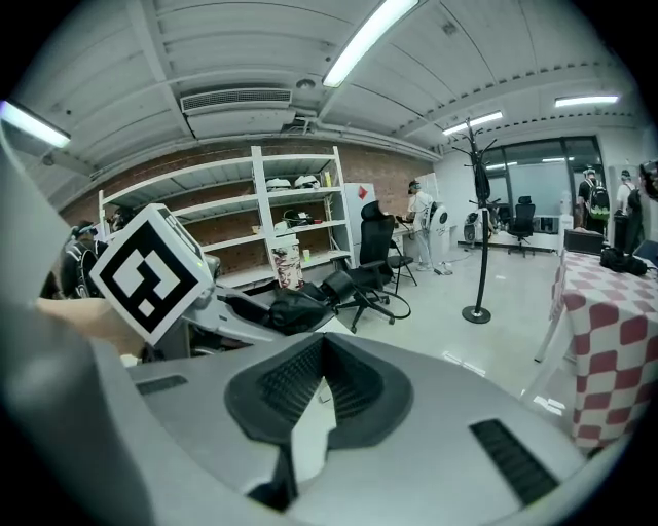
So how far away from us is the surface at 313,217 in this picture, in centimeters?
~237.9 centimeters

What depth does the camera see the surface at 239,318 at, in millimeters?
~123 millimeters

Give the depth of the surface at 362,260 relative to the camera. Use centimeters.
~171.2 centimeters

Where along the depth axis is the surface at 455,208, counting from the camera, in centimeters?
~339.2 centimeters

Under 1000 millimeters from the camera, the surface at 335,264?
No

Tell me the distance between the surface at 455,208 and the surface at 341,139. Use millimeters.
~3476 millimeters

